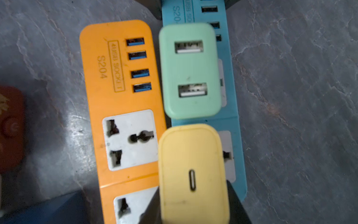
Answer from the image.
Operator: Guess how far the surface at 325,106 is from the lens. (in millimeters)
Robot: 154
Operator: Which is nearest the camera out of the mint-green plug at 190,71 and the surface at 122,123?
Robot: mint-green plug at 190,71
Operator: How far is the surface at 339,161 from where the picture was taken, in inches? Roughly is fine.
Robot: 6
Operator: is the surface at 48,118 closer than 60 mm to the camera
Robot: No.
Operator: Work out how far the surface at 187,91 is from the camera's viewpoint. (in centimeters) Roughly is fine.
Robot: 8
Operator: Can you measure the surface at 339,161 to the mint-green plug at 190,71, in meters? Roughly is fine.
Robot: 0.19
